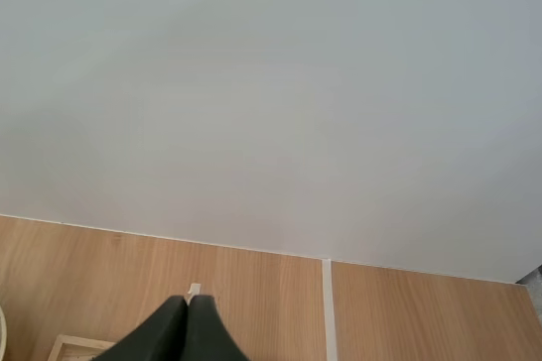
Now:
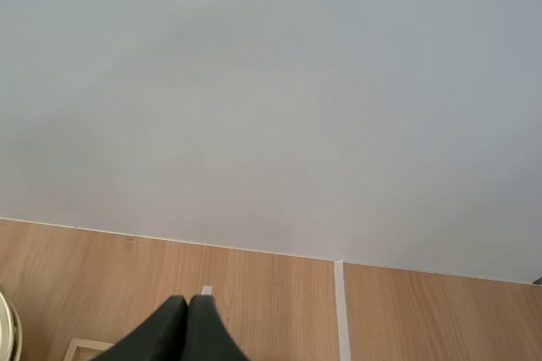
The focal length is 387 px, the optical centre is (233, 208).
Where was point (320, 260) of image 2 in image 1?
[308, 258]
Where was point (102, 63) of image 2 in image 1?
[91, 58]
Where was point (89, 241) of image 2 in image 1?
[77, 237]
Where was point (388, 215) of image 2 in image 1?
[376, 215]
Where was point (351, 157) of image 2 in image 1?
[340, 156]
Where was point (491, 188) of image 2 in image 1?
[477, 190]
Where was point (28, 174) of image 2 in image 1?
[15, 168]
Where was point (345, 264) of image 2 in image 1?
[333, 262]
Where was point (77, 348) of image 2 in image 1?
[63, 345]
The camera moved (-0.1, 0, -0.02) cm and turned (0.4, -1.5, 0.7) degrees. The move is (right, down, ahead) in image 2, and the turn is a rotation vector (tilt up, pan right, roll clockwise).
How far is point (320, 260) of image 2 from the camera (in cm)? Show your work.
In image 1: (308, 258)
Lens distortion: small
Without the rotation = (308, 258) rotated by (-0.4, 1.5, -0.7) degrees = (319, 260)
Parallax in x = 319 - 320 = -1 px, too small to triangulate
Estimated depth ≈ 50.2 cm
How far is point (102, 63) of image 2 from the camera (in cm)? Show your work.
In image 1: (91, 58)
Lens distortion: small
Without the rotation = (91, 58) rotated by (-0.4, 1.5, -0.7) degrees = (101, 64)
Parallax in x = 101 - 102 = -1 px, too small to triangulate
Estimated depth ≈ 31.0 cm
